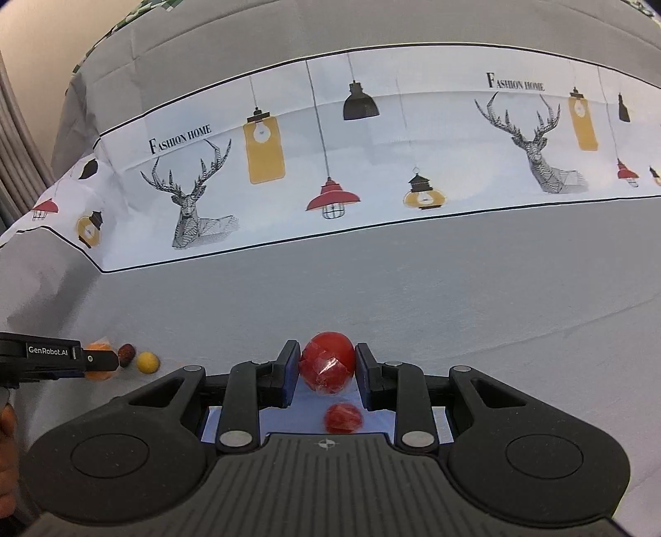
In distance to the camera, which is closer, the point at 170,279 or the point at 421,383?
the point at 421,383

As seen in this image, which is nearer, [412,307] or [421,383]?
[421,383]

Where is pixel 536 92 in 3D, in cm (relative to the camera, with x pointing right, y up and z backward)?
(37.7, 33.6, -39.2)

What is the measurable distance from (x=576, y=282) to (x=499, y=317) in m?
0.124

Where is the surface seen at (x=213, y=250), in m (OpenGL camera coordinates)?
(-0.174, 0.041, -0.445)

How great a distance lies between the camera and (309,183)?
0.469 m

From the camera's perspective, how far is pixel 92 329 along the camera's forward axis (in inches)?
14.68

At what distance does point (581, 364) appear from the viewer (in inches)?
8.63

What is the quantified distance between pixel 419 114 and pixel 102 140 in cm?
60.0

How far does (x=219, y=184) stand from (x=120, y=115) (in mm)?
268

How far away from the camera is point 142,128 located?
0.454 m

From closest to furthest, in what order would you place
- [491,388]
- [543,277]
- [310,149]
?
[491,388] → [543,277] → [310,149]

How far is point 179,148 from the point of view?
1.584ft

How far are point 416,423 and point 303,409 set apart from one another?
0.691 ft

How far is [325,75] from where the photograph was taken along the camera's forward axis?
421mm

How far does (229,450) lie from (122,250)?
0.573 m

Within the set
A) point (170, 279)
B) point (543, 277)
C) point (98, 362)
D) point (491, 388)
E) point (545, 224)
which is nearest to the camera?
point (491, 388)

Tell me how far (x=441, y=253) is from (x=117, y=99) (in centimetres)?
62.8

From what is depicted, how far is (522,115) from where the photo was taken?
411mm

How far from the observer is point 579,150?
0.405 meters

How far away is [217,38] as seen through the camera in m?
0.387

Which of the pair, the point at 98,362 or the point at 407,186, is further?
the point at 407,186

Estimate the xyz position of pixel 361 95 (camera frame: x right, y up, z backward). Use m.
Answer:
(0.052, 0.289, -0.430)
